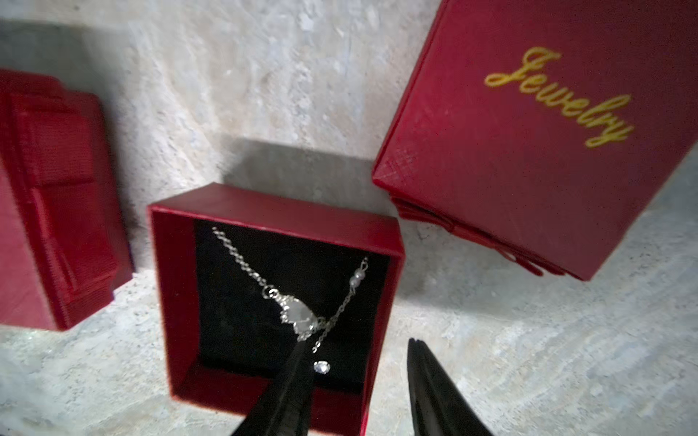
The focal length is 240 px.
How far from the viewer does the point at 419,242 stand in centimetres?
10.8

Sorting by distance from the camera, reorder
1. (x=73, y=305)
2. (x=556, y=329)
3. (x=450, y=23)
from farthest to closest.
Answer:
(x=556, y=329) → (x=73, y=305) → (x=450, y=23)

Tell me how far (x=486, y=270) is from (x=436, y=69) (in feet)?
0.266

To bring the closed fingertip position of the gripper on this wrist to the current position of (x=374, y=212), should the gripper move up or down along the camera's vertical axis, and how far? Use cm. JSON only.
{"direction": "up", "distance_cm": 5.2}

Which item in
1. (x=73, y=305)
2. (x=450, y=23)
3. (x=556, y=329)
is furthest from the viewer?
(x=556, y=329)

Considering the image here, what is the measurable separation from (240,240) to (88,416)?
0.567 feet

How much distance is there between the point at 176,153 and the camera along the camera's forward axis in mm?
104

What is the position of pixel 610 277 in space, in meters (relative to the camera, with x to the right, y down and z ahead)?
(0.111, 0.025, 0.107)

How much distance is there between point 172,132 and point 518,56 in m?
0.127

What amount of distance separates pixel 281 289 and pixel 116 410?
0.150 m

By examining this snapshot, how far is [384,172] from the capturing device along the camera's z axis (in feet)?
0.265

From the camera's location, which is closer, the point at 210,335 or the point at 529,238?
the point at 529,238

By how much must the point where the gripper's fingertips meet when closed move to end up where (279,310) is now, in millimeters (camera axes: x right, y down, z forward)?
(-35, -10, 17)

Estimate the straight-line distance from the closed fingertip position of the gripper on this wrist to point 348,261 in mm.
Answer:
34

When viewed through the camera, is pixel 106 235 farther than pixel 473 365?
No

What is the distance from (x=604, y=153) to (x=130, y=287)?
0.671 ft

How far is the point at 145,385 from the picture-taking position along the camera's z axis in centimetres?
14.5

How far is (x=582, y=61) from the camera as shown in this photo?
0.068 m

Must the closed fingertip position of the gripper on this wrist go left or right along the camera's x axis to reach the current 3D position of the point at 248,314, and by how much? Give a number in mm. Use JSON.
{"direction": "left", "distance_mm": 50}

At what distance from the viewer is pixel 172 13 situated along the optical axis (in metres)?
0.089

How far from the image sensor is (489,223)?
8.2 centimetres

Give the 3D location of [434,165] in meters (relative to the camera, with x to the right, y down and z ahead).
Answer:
(0.026, -0.015, 0.079)

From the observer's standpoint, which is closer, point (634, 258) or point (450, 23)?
point (450, 23)

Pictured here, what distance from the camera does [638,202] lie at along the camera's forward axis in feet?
0.253

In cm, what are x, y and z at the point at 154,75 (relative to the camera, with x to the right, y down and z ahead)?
(-7.9, -5.1, 9.6)

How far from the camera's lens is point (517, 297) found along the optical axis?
112 mm

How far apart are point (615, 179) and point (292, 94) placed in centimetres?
11.1
